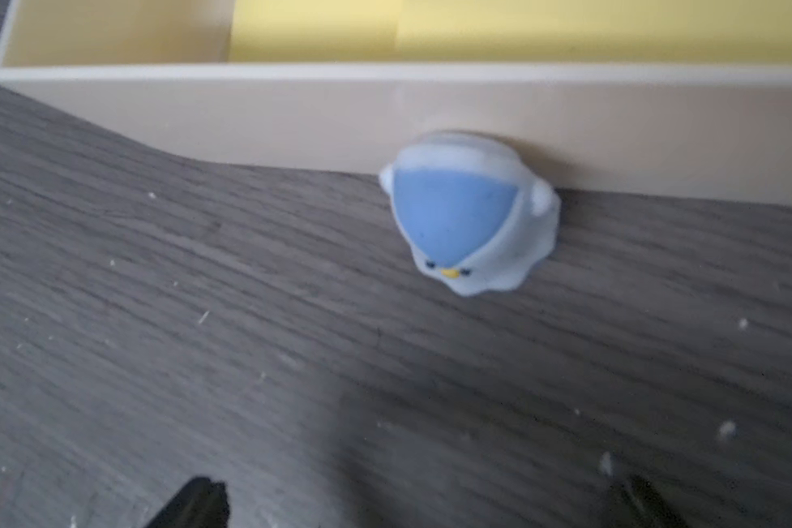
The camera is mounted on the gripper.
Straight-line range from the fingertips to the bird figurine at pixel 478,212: 5 cm.
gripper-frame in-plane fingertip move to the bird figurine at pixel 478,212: 1 cm to the right; 5 cm up.
